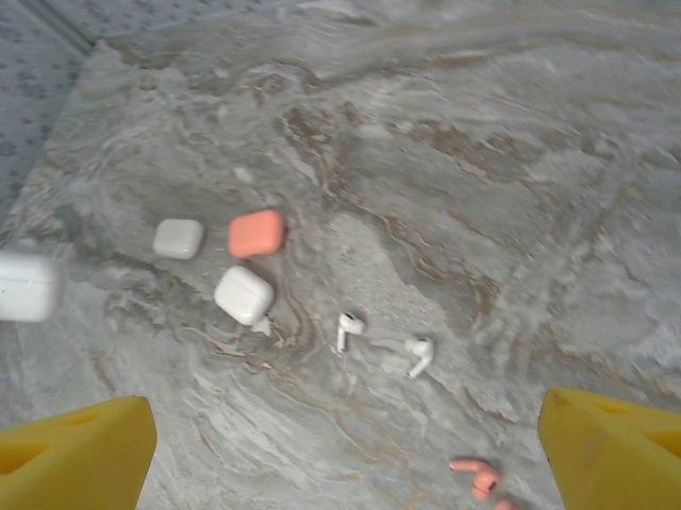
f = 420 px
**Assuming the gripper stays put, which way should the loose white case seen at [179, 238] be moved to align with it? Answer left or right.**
right

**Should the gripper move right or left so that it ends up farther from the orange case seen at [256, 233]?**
right

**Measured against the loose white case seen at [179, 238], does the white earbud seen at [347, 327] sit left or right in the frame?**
right

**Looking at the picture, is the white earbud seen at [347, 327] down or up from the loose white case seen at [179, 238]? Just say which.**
down

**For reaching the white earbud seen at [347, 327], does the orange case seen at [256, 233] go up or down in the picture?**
down

